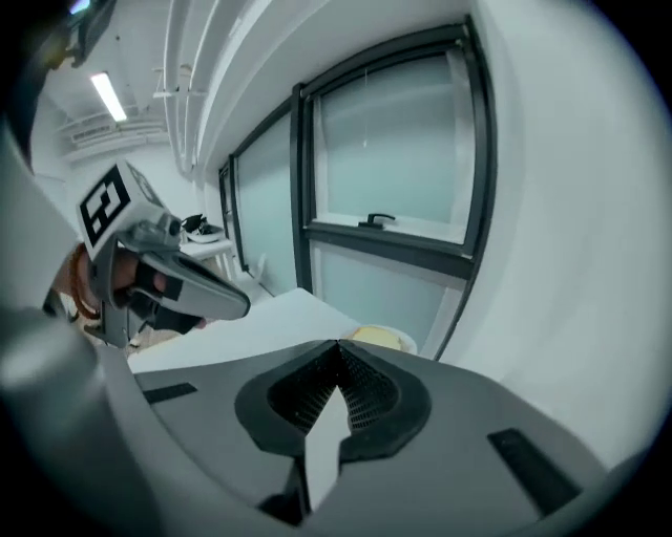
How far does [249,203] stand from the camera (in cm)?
161.7

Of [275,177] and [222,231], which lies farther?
[222,231]

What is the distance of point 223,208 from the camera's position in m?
2.427

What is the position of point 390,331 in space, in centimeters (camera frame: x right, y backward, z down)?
(12.6, -35.6, 15.8)

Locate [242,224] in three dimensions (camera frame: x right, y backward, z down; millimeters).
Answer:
(-1346, -2000, -585)

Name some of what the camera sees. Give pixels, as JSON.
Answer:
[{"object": "bread", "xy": [375, 337]}]

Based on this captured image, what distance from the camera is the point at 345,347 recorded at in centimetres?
9.6

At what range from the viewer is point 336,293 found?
98.7 centimetres

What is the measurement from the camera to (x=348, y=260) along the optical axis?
2.769ft

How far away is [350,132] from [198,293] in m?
0.821

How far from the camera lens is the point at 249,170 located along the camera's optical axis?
142.8 centimetres

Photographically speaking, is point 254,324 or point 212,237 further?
point 212,237

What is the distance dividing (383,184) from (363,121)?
0.304 m

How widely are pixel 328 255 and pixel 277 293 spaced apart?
3.332ft

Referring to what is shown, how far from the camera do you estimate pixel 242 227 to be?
2004 millimetres

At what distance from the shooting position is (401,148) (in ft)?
1.603

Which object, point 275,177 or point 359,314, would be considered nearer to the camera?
point 359,314

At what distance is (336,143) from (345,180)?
20.6cm
